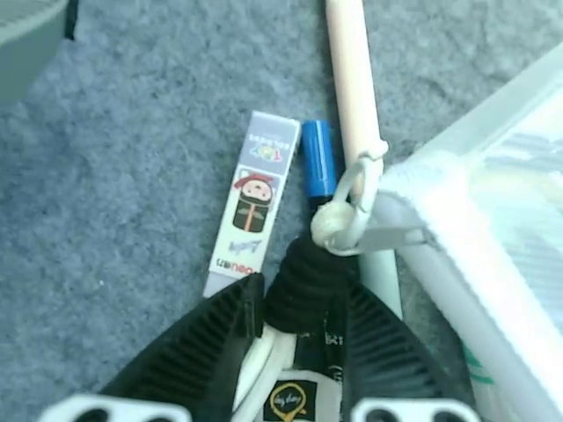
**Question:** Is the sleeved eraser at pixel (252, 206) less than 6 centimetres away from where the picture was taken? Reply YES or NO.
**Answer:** NO

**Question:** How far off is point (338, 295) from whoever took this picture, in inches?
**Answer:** about 4.5 inches

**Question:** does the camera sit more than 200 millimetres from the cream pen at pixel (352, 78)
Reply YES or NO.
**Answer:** NO

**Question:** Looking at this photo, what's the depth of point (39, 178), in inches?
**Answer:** about 5.4 inches

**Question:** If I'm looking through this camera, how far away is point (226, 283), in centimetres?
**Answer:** about 12.1 centimetres

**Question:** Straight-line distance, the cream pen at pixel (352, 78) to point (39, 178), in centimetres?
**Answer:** about 11.2 centimetres

